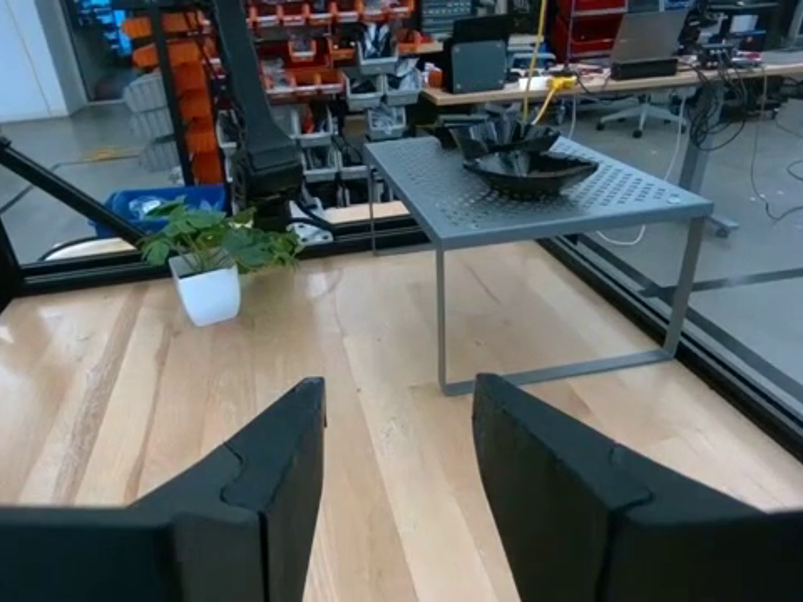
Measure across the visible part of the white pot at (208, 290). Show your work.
True size: about 6.7 cm
Edge pixels: (179, 294), (238, 277)
Size in pixels = sqrt((238 - 179)^2 + (294 - 277)^2) = 61 px
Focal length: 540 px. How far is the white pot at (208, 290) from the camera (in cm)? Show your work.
Depth = focal length * true size / size in pixels = 540 * 6.7 / 61 = 59.3 cm
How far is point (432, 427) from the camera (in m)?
0.46
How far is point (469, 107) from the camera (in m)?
2.26
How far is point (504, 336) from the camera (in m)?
0.56
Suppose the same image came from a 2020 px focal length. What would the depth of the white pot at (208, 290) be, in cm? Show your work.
Depth = focal length * true size / size in pixels = 2020 * 6.7 / 61 = 221.9 cm
